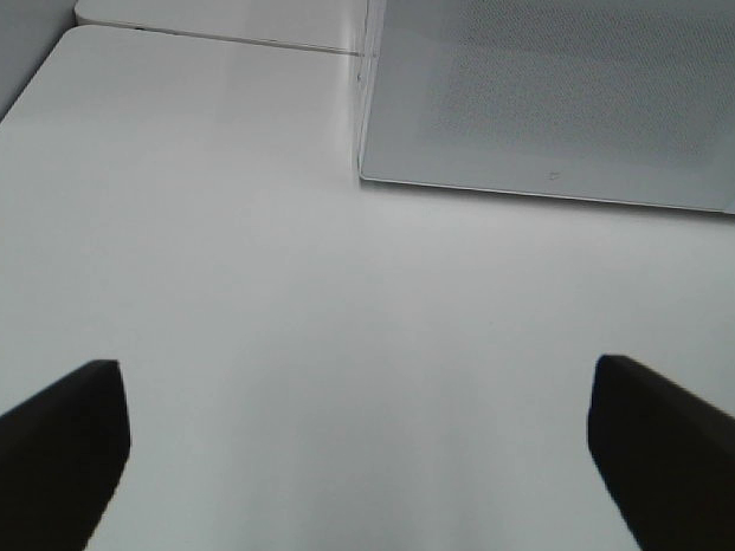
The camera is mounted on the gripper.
As far as I can tell, pixel [134, 185] is 19.5 inches from the camera.
The distance between the lens and pixel [675, 274] is 19.3 inches.
Measured in 3D, the distance from pixel [729, 364] to pixel [134, 185] is 19.3 inches.
Pixel [683, 76] is at a depth of 16.4 inches.
Pixel [463, 370] lies at a distance from pixel [382, 289] of about 3.4 inches.
Seen from the camera, pixel [463, 370] lies at a depth of 16.3 inches.
Along the camera's viewing axis, pixel [260, 267] is 17.8 inches out.
